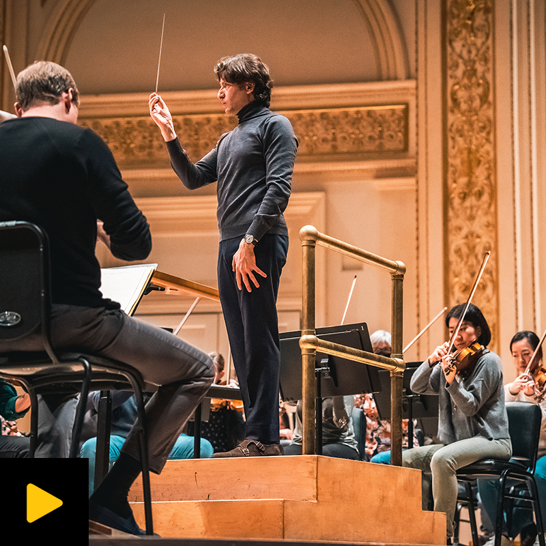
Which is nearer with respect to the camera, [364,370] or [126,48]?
[364,370]

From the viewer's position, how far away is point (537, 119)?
11.9 meters

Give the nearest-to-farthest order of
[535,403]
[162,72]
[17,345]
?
[17,345] < [535,403] < [162,72]

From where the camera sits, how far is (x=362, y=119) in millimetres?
12664

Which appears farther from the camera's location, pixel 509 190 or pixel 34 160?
pixel 509 190

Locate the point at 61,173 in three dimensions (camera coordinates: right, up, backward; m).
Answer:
(-0.47, 0.22, -3.58)

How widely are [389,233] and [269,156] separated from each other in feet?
23.5

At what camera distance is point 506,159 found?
12062 mm

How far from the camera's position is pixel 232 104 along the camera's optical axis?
18.0 ft

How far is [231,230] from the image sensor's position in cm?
525

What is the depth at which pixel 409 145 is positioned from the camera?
493 inches

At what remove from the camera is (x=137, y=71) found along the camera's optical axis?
13367 mm

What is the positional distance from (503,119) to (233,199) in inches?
281

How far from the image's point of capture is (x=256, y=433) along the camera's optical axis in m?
4.86

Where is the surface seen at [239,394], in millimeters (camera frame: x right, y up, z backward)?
(-126, -456, -6090)

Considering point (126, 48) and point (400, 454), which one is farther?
point (126, 48)

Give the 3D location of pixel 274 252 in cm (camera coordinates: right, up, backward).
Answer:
(1, 7, -514)

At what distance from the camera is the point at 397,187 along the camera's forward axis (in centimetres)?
1237

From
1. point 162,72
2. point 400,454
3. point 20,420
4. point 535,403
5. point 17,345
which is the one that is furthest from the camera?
point 162,72

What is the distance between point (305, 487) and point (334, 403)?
3295 millimetres

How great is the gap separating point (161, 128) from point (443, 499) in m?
2.19

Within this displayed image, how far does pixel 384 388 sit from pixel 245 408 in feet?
9.52

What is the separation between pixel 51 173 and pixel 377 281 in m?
8.82
